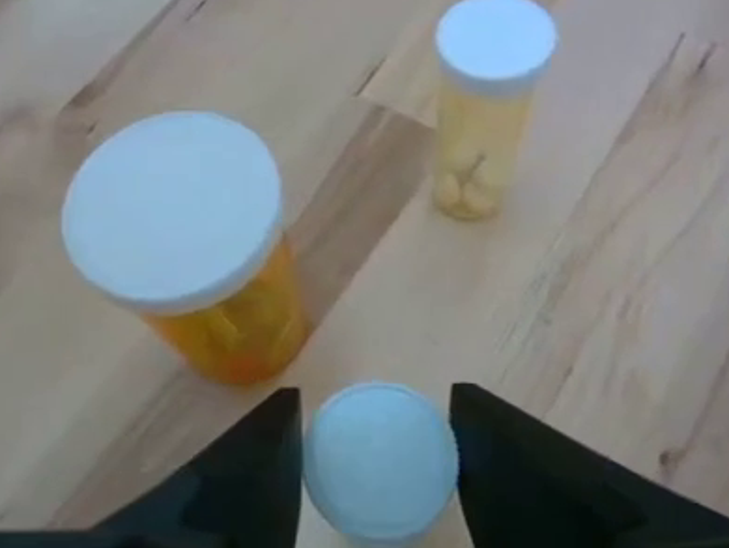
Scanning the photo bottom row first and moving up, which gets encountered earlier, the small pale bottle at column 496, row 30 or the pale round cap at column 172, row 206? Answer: The pale round cap
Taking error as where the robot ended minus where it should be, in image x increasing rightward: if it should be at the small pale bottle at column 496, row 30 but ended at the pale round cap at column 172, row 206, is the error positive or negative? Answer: Negative
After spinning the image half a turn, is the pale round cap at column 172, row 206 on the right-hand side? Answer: Yes
